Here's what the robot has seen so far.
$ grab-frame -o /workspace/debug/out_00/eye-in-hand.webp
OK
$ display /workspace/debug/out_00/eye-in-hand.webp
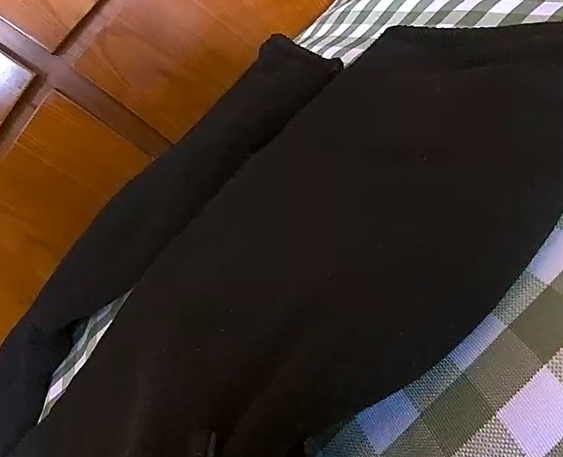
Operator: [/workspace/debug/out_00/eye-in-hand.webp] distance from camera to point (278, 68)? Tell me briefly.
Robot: Approximately 28.4 cm.
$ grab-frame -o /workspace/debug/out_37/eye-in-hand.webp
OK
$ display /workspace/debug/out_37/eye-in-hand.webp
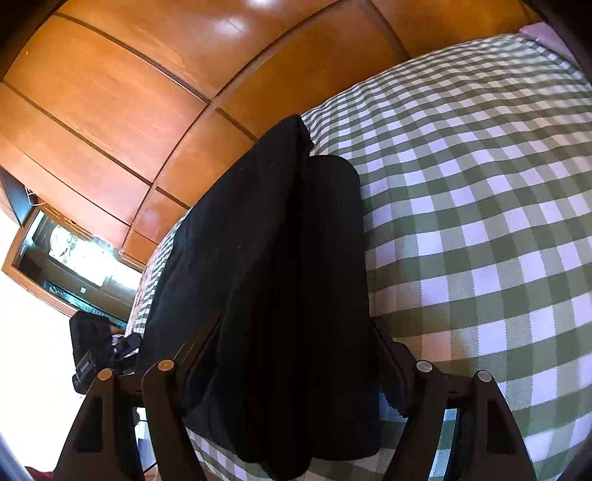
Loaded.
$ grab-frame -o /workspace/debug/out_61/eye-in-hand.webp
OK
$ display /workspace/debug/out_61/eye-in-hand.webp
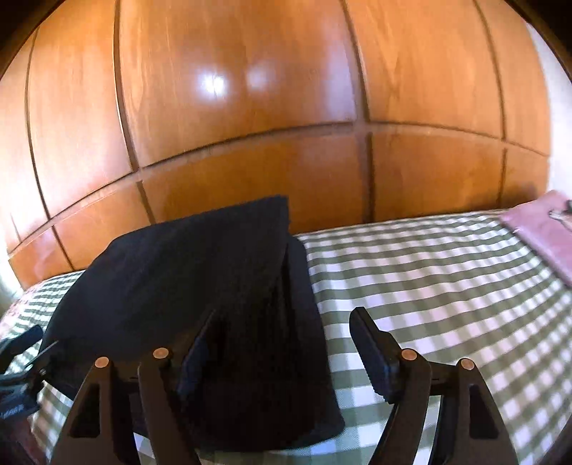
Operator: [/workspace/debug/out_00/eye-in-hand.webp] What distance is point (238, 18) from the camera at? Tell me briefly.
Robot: 43.5 cm from the camera.
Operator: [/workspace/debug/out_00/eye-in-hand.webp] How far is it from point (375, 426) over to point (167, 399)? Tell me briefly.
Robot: About 7.7 cm, straight-line.
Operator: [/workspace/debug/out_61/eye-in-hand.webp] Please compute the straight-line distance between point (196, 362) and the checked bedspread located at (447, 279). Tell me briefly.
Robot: Around 24.2 cm.
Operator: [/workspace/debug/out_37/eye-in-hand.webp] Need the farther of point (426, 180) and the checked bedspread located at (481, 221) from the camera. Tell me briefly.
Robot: Farther: point (426, 180)
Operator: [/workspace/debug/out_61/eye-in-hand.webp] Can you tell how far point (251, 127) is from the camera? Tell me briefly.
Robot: Depth: 28.7 cm.
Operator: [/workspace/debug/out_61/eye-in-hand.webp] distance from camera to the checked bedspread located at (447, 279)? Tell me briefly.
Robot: Close to 18.8 cm.
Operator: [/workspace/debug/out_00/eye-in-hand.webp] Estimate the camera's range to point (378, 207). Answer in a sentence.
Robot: Its depth is about 14.4 cm.
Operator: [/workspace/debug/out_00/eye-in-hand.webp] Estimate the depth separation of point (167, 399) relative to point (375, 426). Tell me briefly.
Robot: About 4.1 cm further away.
